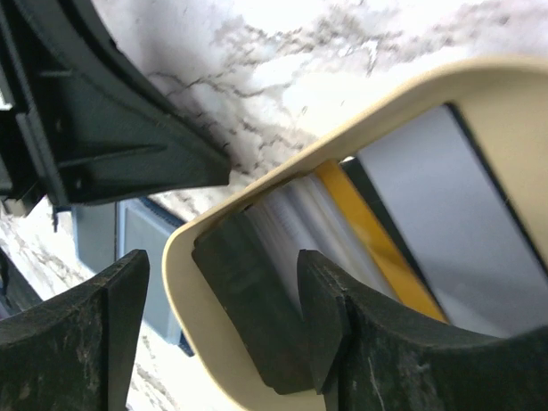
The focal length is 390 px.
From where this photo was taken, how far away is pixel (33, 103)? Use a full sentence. The distance between the lens and pixel (33, 103) is 0.144 metres.
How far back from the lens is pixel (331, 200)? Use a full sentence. Pixel (331, 200) appears at a camera distance of 0.167 metres.
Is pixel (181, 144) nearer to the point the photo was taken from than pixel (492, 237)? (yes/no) no
